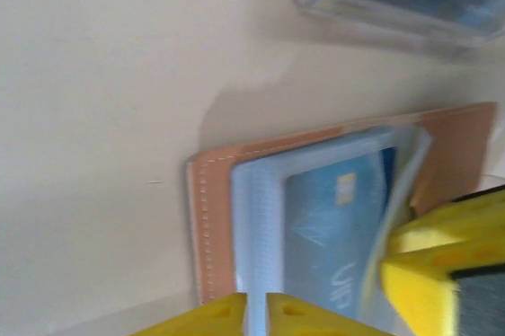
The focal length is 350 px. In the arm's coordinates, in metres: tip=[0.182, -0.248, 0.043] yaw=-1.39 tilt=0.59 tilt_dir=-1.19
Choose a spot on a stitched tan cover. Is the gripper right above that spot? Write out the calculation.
Stitched tan cover: at (210, 225)
Spot straight below the gripper: (209, 263)
Offset right in the picture ≈ 0.002 m
Offset up in the picture ≈ 0.014 m
Picture right, in the arm's axes = (cos(yaw), sin(yaw)) = (cos(-1.39), sin(-1.39)) = (0.180, -0.984)
Picture up, in the arm's axes = (-sin(yaw), cos(yaw)) = (0.984, 0.180)
Move = offset right × picture right + offset up × picture up = 0.002 × (0.180, -0.984) + 0.014 × (0.984, 0.180) = (0.014, 0.001) m
Goal = tip + move = (0.182, -0.248) + (0.014, 0.001) = (0.196, -0.247) m
Length of the move = √(0.014² + 0.001²) = 0.014 m
Lined up (within 0.02 m)? 0.014 < 0.02, so yes
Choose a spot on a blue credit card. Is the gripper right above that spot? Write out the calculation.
Blue credit card: at (332, 234)
Spot straight below the gripper: (209, 263)
Offset right in the picture ≈ 0.042 m
Offset up in the picture ≈ 0.003 m
Picture right, in the arm's axes = (cos(yaw), sin(yaw)) = (cos(-1.39), sin(-1.39)) = (0.180, -0.984)
Picture up, in the arm's axes = (-sin(yaw), cos(yaw)) = (0.984, 0.180)
Move = offset right × picture right + offset up × picture up = 0.042 × (0.180, -0.984) + 0.003 × (0.984, 0.180) = (0.011, -0.041) m
Goal = tip + move = (0.182, -0.248) + (0.011, -0.041) = (0.193, -0.289) m
Length of the move = √(0.011² + (-0.041)²) = 0.042 m
Lined up (within 0.02 m)? 0.042 ≥ 0.02, so no
